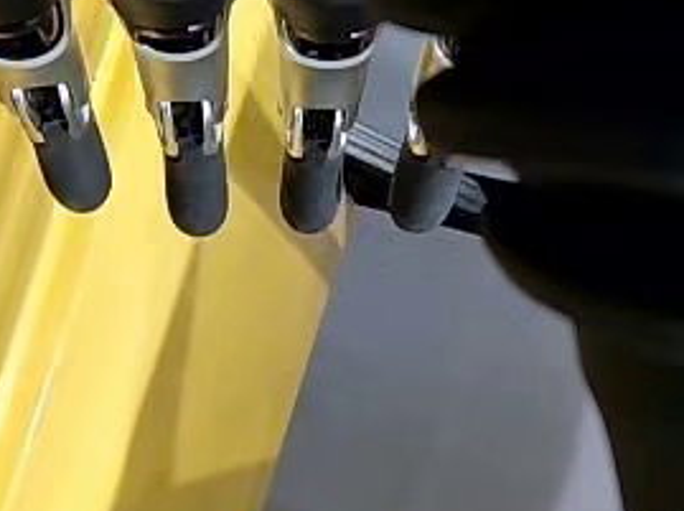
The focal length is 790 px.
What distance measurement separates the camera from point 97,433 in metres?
0.239

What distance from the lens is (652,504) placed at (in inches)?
2.50

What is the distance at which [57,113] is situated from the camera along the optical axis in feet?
0.460

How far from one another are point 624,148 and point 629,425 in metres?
0.021

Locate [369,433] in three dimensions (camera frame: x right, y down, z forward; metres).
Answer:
(0.026, 0.163, 0.721)

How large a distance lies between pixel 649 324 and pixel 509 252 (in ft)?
0.042

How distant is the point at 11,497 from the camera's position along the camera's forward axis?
193 mm

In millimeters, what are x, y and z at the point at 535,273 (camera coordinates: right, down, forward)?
(14, 2, 64)

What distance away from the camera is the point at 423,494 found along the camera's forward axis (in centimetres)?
71.0

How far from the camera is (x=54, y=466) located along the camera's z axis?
21.3 cm

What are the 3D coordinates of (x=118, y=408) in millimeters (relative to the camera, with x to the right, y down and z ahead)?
(-74, 50, 252)

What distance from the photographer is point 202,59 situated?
14.3 cm

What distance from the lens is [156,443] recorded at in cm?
29.1

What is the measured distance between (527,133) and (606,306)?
0.044 feet

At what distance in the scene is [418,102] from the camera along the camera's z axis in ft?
0.235
